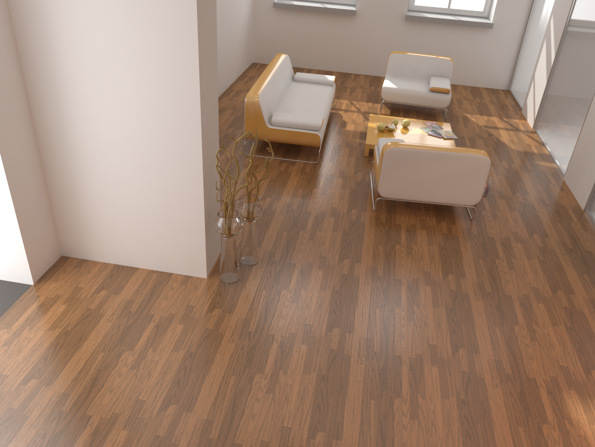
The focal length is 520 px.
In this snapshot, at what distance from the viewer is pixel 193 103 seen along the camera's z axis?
3.05 m

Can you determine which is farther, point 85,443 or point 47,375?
point 47,375

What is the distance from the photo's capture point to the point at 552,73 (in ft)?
21.2

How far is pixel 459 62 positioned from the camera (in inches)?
328

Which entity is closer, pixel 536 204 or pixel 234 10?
pixel 536 204

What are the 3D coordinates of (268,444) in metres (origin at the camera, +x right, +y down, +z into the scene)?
(-0.15, 1.11, 2.60)

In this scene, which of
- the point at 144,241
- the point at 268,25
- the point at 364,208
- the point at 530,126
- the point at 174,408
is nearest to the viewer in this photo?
the point at 174,408

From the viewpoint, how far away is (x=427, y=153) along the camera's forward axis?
4.33 m

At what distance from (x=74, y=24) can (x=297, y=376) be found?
93.8 inches

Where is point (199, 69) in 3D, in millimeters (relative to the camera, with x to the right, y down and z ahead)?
(-562, -877, 2940)

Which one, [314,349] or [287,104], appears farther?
[287,104]

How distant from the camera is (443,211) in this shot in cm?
479

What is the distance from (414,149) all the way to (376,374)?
2046 millimetres

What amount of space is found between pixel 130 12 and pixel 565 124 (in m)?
4.92

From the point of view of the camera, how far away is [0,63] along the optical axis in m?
2.94

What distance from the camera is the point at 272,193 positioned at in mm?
4881

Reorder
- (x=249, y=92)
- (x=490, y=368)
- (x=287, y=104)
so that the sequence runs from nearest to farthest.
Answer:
(x=490, y=368), (x=249, y=92), (x=287, y=104)

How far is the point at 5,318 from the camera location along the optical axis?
324 centimetres

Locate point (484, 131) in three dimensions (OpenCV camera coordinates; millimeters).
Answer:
(2419, -1185, 6672)

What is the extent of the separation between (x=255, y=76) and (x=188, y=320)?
566 centimetres

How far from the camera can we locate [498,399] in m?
2.94

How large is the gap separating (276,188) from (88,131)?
80.9 inches

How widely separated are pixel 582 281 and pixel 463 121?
3512 mm
